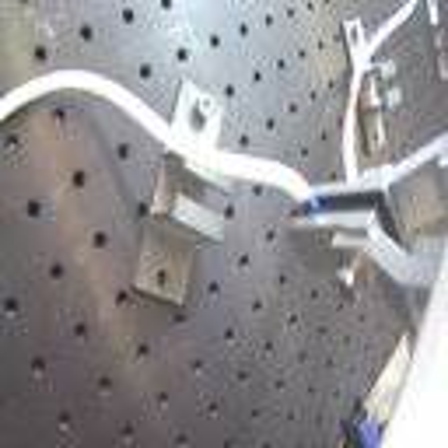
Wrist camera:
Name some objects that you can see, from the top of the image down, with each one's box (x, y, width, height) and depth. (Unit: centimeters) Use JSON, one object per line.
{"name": "metal bracket", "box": [343, 18, 59, 136], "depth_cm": 29.7}
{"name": "metal bracket", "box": [133, 80, 98, 224], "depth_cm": 16.8}

